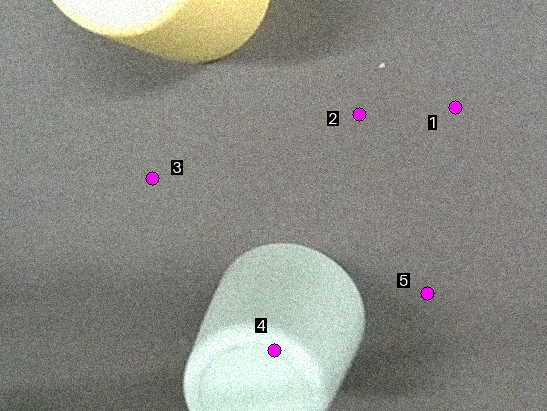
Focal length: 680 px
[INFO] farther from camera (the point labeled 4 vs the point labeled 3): The point labeled 3.
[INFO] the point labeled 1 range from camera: 31cm.
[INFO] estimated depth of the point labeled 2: 31cm.
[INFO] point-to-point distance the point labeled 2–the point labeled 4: 12cm.
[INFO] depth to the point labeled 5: 33cm.
